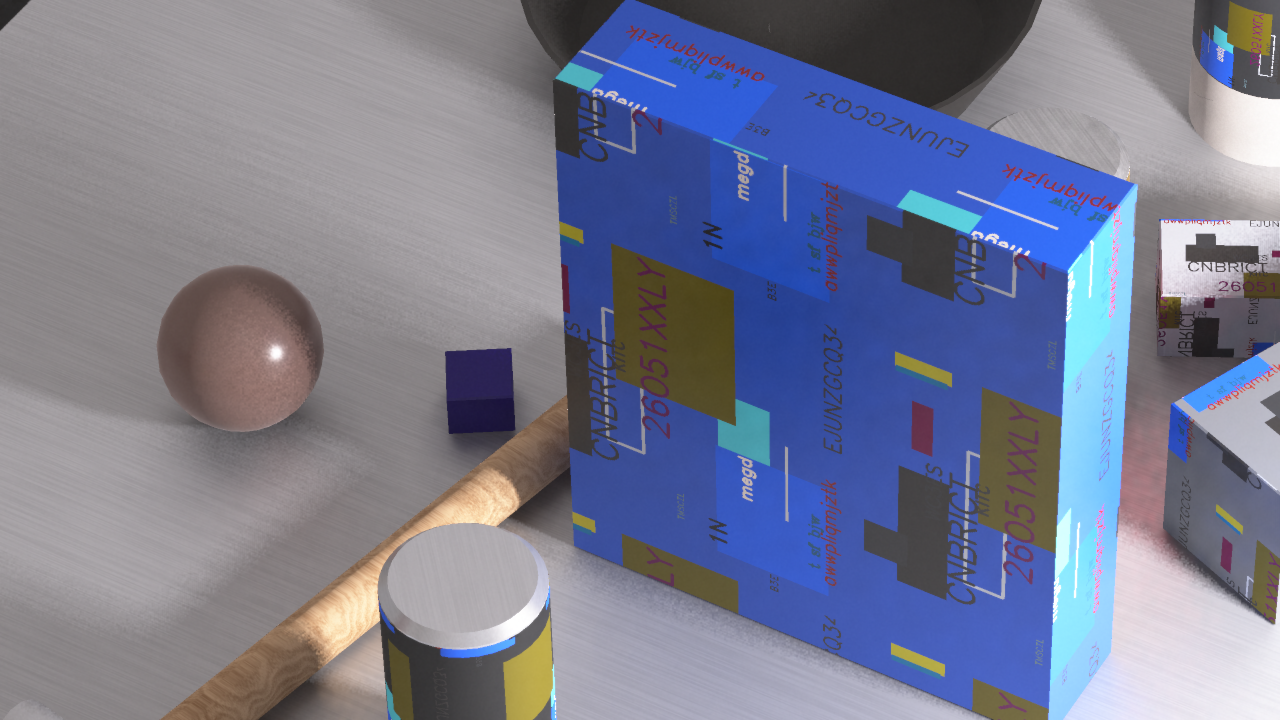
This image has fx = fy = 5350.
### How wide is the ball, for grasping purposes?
It's about 0.07 m across.

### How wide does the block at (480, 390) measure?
The block at (480, 390): about 0.03 m.

